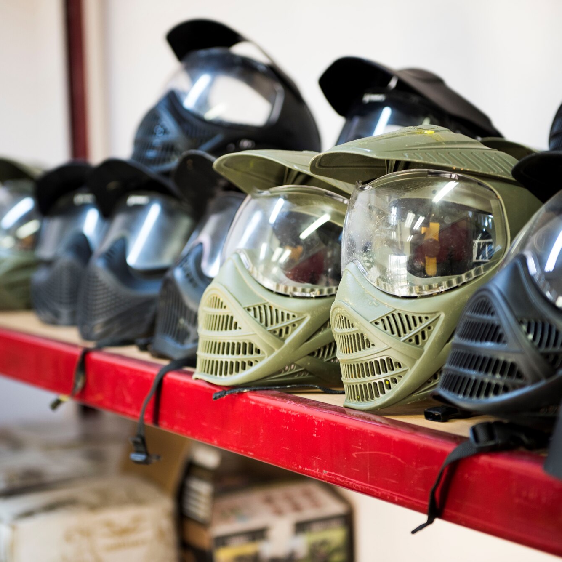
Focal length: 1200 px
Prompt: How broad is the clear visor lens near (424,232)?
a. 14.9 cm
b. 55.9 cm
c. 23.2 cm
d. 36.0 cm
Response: a.

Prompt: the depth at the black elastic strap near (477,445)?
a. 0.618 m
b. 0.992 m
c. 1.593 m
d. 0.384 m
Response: b.

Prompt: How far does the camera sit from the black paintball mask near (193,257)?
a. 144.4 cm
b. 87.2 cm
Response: a.

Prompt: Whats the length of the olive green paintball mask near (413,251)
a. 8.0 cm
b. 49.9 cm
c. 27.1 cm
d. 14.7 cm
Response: c.

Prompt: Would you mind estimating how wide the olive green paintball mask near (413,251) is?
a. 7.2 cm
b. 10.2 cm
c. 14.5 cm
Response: c.

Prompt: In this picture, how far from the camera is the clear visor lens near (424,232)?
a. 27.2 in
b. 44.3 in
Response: b.

